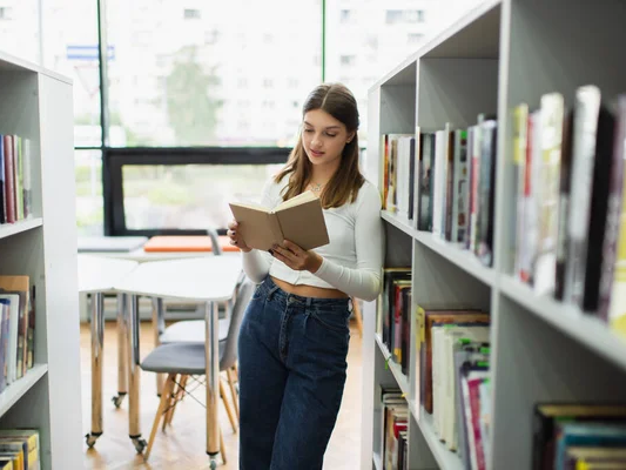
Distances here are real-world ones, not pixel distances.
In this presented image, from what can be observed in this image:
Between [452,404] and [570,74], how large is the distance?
697mm

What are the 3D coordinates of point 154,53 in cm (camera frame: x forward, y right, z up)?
(517, -122, 140)

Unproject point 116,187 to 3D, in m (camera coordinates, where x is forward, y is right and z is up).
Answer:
(5.21, -1.53, 0.37)

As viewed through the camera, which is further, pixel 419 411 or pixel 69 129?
pixel 69 129

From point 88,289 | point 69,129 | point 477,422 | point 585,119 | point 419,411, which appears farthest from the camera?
point 88,289

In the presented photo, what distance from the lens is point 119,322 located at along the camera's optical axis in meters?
2.96

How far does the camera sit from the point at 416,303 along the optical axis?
5.41ft

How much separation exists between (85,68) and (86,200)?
101cm

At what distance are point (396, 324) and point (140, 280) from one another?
134 cm

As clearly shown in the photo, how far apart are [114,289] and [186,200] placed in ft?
8.58

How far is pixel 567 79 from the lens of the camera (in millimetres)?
1014

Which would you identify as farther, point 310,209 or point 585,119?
point 310,209

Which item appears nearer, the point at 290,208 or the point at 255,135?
the point at 290,208

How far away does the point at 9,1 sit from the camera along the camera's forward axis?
16.5 ft

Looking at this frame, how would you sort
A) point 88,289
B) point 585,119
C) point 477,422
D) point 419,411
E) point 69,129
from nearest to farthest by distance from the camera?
point 585,119
point 477,422
point 419,411
point 69,129
point 88,289

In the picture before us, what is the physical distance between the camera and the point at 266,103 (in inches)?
207

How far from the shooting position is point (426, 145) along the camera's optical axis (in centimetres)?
160

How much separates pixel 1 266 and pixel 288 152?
3.49 meters

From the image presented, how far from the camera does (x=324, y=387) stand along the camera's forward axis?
186cm

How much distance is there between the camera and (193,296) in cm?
259

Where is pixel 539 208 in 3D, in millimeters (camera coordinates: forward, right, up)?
(921, 308, 36)

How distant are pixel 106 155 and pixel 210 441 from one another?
305 centimetres

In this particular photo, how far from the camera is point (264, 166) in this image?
17.3 ft
